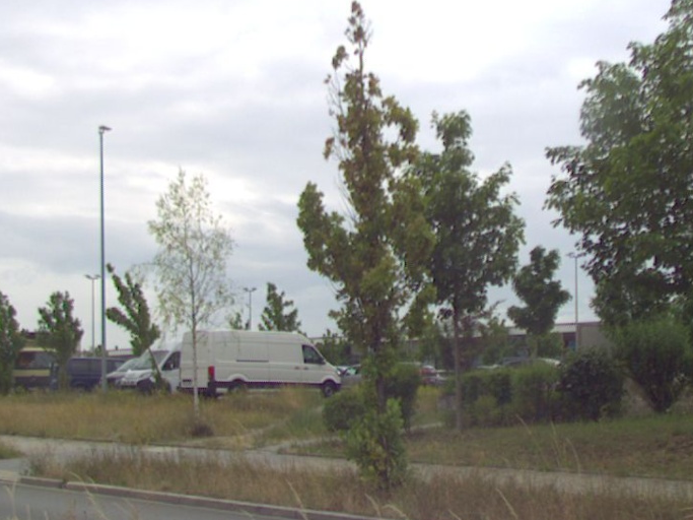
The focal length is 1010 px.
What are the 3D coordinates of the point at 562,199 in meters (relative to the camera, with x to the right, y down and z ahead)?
(3.72, -0.99, 17.65)

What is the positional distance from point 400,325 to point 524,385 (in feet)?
32.3

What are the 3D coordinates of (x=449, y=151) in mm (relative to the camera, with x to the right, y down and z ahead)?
(2028, -2040, 20252)

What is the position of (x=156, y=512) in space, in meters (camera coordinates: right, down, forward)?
(-2.29, 2.96, 11.99)

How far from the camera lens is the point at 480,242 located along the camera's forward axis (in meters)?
20.2

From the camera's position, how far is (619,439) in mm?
17815

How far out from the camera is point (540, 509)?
34.1 ft

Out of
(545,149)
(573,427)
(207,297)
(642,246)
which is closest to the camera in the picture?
(642,246)

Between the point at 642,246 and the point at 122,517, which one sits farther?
the point at 642,246

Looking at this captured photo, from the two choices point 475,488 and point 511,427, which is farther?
point 511,427

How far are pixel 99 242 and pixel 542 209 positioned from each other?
26.3 m

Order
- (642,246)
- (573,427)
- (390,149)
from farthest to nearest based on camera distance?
(573,427) → (642,246) → (390,149)

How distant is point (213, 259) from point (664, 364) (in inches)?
442

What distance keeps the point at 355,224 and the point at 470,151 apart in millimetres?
8672

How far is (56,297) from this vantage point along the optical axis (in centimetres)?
4211

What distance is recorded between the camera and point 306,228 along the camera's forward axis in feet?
41.8

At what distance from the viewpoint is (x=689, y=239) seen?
54.4ft

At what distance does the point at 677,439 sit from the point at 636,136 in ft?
16.2

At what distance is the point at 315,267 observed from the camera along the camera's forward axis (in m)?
12.8

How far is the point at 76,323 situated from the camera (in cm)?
4300

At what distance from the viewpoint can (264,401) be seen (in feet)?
102

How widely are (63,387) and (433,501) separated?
33.5 meters

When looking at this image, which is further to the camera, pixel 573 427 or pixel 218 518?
pixel 573 427
